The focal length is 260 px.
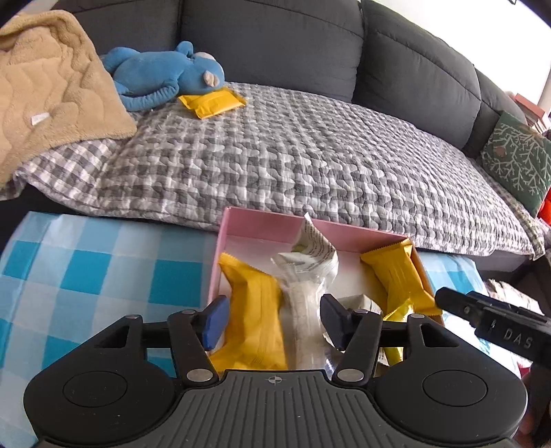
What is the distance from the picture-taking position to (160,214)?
28.6cm

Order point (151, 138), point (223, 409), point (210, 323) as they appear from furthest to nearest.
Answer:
point (151, 138) > point (210, 323) > point (223, 409)

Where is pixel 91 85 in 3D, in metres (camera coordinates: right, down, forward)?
(-0.349, -0.287, 0.326)

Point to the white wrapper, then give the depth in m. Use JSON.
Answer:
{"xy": [312, 248], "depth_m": 0.273}

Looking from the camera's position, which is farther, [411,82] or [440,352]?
[411,82]

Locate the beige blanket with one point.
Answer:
(45, 93)

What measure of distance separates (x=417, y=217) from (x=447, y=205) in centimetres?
10.4

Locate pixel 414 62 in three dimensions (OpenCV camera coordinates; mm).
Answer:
(471, -599, 629)

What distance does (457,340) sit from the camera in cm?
6.7

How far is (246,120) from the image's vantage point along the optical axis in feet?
1.436

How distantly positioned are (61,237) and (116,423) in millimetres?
319

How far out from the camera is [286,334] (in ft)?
0.704

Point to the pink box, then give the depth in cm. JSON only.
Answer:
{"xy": [238, 227], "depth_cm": 30.6}

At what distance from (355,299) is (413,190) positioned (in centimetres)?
26.0

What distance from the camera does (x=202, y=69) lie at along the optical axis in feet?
1.481

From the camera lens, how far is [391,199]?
0.363 metres

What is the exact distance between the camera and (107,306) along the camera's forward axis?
216 millimetres

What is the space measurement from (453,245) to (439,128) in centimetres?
63.5

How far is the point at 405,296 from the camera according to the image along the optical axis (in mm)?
257

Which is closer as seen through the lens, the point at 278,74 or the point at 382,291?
the point at 382,291
